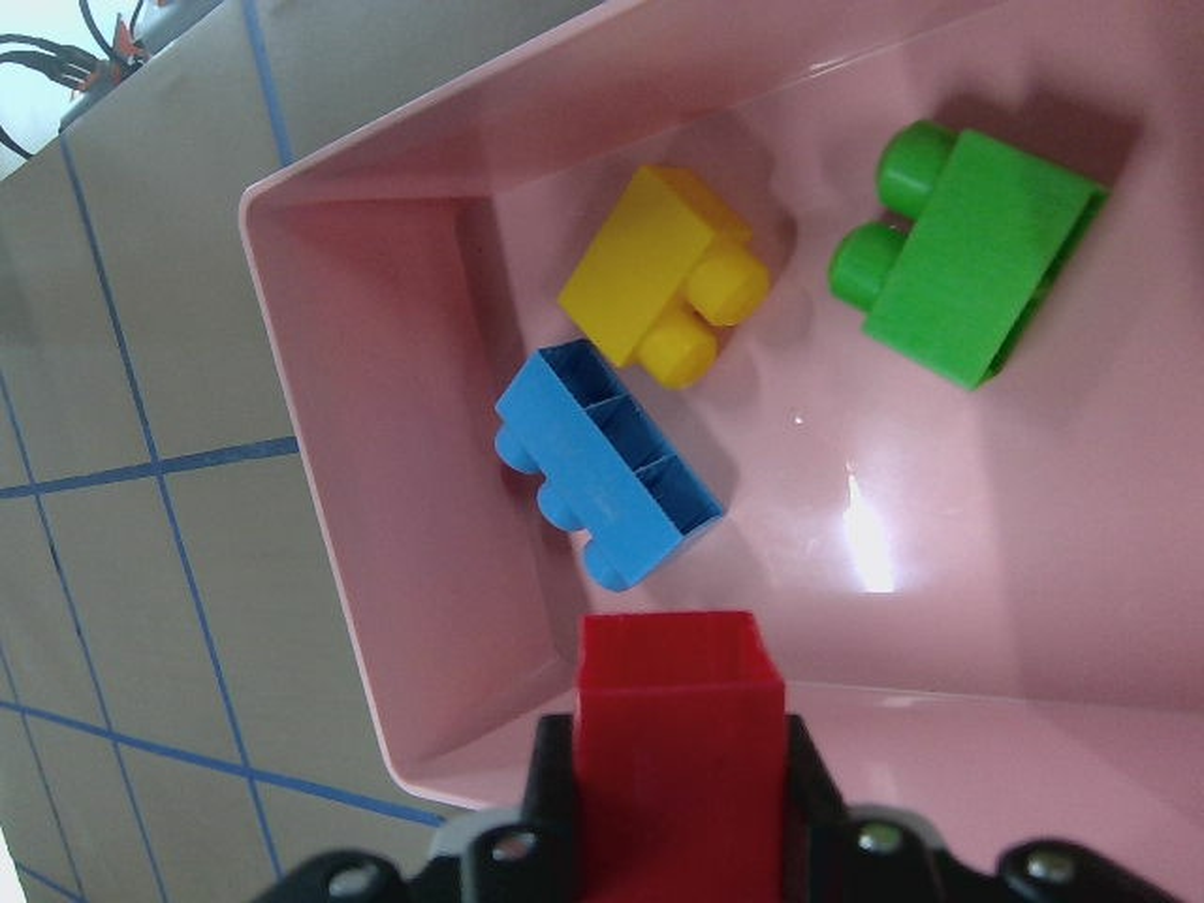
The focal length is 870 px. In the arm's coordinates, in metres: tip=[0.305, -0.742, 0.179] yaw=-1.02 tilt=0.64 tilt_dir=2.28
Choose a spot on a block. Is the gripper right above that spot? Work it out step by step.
Block: at (574, 427)
Where the gripper would land: (946, 527)
Gap right in the image ≈ -0.132 m
Gap up in the image ≈ 0.028 m
Image right, in the arm's axes = (cos(yaw), sin(yaw)) = (cos(-1.02), sin(-1.02)) = (0.523, -0.852)
Image up, in the arm's axes = (-sin(yaw), cos(yaw)) = (0.852, 0.523)
Move = gap right × image right + gap up × image up = -0.132 × (0.523, -0.852) + 0.028 × (0.852, 0.523) = (-0.045, 0.127) m
Target = tip + move = (0.305, -0.742) + (-0.045, 0.127) = (0.260, -0.615) m
Length of the move = √((-0.045)² + 0.127²) = 0.135 m
Lined up (within 0.02 m)? 0.135 ≥ 0.02, so no
